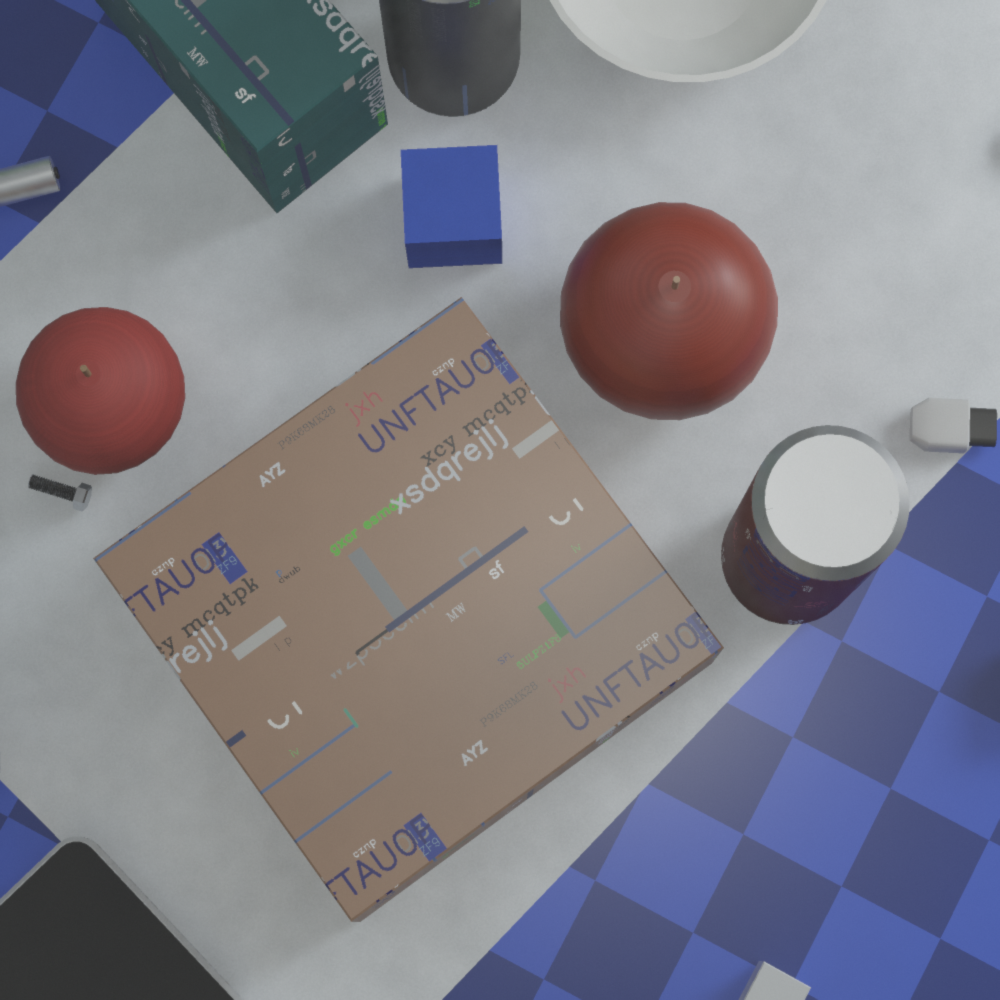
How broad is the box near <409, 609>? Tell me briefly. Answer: Around 16.6 centimetres, I'd say.
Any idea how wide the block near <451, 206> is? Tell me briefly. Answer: 3.7 centimetres or so.
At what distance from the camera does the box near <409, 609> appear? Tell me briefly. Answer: 92.0 centimetres, roughly.
